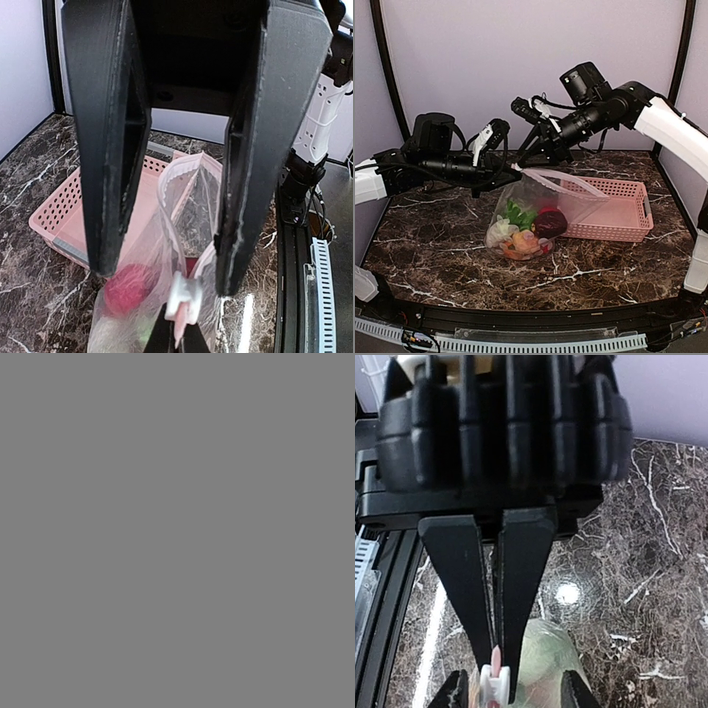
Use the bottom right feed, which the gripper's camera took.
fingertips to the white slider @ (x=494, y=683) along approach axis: 1 cm
